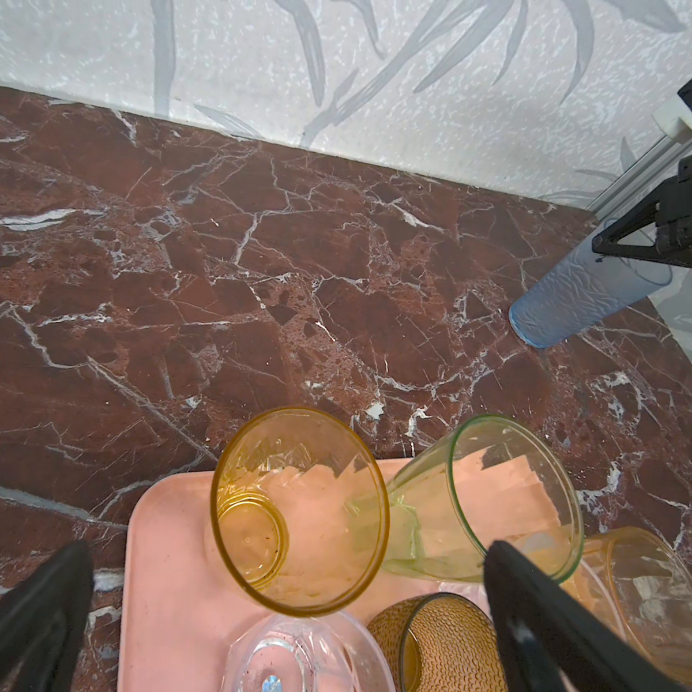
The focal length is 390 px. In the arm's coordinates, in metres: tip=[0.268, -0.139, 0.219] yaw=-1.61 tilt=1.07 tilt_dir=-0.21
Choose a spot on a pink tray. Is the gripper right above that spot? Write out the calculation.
Pink tray: at (188, 611)
Spot straight below the gripper: (232, 588)
Error right in the image ≈ -0.003 m
Error up in the image ≈ -0.005 m
Image right, in the arm's axes = (cos(yaw), sin(yaw)) = (cos(-1.61), sin(-1.61)) = (-0.039, -0.999)
Image up, in the arm's axes = (-sin(yaw), cos(yaw)) = (0.999, -0.039)
Move = error right × image right + error up × image up = -0.003 × (-0.039, -0.999) + (-0.005) × (0.999, -0.039) = (-0.005, 0.003) m
Target = tip + move = (0.268, -0.139) + (-0.005, 0.003) = (0.263, -0.136) m
Length of the move = √((-0.005)² + 0.003²) = 0.006 m
Lined up (within 0.02 m)? 0.006 < 0.02, so yes
